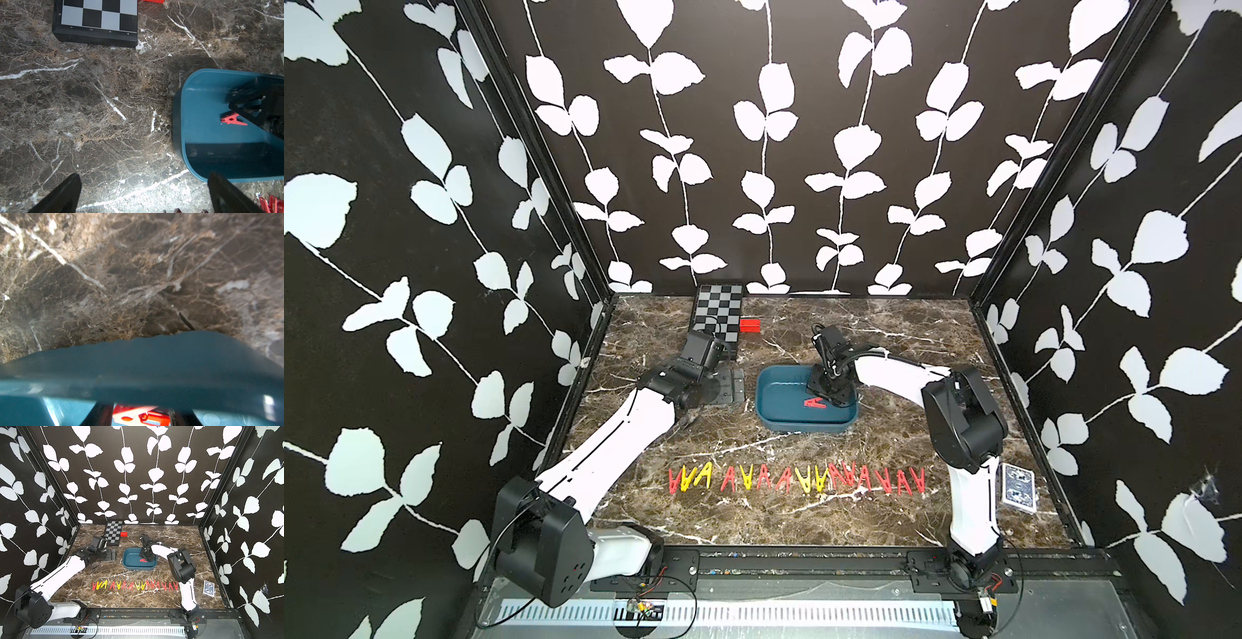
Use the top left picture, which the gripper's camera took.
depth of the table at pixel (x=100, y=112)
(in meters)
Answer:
I'd say 0.241 meters.
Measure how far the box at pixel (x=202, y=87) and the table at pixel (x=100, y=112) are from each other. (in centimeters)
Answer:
Roughly 20.9 centimeters.
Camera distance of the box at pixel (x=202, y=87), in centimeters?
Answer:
27.3 centimeters or so.
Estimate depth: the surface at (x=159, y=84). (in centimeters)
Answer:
I'd say 26.6 centimeters.
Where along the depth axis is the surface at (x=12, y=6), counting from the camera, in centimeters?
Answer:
Roughly 23.5 centimeters from the viewpoint.
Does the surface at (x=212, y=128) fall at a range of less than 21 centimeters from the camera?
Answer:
No.
